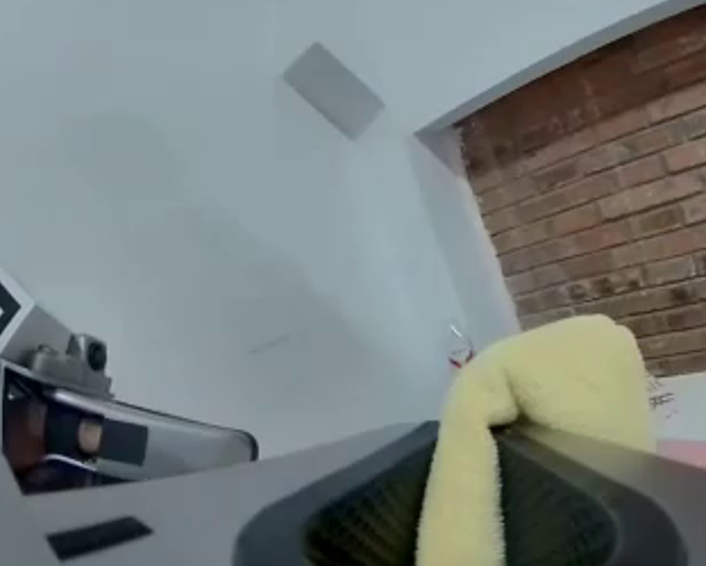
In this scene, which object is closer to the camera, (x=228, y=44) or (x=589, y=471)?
(x=589, y=471)

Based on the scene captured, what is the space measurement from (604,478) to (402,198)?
0.756 metres

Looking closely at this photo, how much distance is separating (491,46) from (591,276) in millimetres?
559

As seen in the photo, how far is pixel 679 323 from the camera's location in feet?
1.717

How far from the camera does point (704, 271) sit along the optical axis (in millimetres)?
462

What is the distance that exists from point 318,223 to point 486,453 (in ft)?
2.237

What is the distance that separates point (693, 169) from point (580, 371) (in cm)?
72.0

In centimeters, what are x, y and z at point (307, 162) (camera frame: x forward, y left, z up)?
(75.9, 10.8, 26.3)

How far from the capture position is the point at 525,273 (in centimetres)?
78.6

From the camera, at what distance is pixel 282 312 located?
65.5 centimetres

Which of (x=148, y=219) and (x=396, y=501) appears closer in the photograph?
(x=396, y=501)

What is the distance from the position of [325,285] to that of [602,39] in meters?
0.737

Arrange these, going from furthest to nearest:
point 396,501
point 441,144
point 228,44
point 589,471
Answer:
point 441,144, point 228,44, point 396,501, point 589,471

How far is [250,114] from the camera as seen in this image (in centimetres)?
69.7

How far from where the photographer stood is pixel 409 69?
0.711 m

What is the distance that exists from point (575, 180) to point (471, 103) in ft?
0.971

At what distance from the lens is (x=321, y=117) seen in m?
0.804

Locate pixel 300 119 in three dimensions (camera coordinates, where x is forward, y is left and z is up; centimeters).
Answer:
(77.1, 13.5, 37.2)

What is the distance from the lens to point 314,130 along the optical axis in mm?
788

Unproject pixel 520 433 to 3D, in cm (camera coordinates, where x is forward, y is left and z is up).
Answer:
(9.2, -4.8, -4.7)

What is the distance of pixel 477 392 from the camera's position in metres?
0.099

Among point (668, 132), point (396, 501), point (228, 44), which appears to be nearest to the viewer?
point (396, 501)

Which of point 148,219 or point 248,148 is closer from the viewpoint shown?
point 148,219
